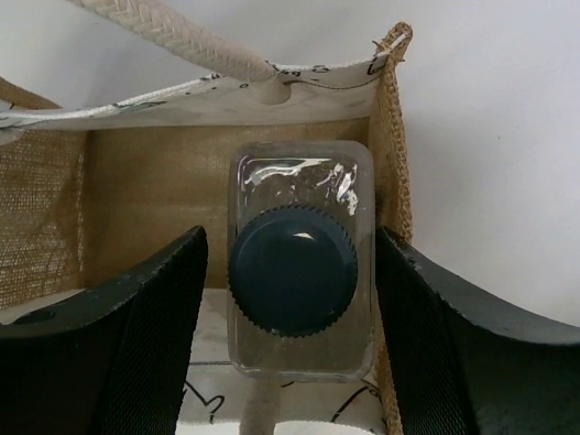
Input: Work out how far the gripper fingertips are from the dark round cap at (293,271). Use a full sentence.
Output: Measured at the fingertips, my distance to the dark round cap at (293,271) is 3.5 cm.
